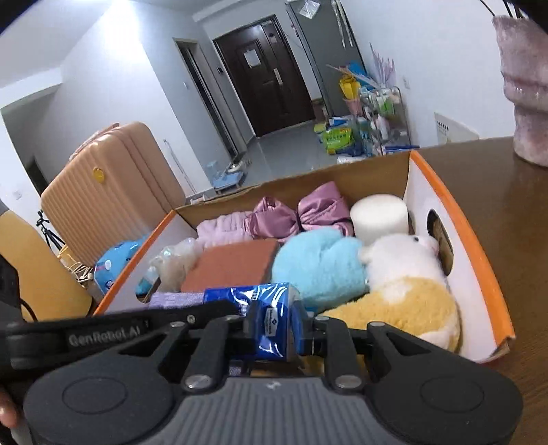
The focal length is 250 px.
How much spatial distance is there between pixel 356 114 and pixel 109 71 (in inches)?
105.64

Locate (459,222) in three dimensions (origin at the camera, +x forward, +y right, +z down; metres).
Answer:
(0.134, 0.121, -0.016)

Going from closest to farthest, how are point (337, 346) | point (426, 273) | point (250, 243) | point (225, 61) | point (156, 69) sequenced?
point (337, 346)
point (426, 273)
point (250, 243)
point (156, 69)
point (225, 61)

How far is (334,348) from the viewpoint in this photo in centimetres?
7.5

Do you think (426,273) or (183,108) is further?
(183,108)

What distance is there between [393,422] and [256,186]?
29.1 centimetres

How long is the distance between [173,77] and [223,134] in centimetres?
117.5

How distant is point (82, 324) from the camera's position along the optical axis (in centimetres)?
7.9

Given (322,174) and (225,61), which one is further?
(225,61)

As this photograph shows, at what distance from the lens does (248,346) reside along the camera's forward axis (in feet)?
0.31

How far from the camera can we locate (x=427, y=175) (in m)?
0.19

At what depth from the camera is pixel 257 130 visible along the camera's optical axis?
4.26m

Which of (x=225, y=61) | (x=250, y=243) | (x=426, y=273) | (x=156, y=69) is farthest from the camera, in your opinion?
(x=225, y=61)

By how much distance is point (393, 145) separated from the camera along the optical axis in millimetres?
1627

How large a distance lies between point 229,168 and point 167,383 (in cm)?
320.2

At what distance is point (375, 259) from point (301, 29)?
111.79 inches

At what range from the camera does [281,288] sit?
14.8 centimetres

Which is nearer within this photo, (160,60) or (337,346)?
(337,346)

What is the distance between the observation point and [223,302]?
13.1cm

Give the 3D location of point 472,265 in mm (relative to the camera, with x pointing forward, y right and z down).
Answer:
(113, 113, 10)

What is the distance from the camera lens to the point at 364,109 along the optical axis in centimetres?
178.5

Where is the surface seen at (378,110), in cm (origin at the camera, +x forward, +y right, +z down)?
(144.8, 70.6, -93.1)

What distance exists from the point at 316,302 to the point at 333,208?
0.11m
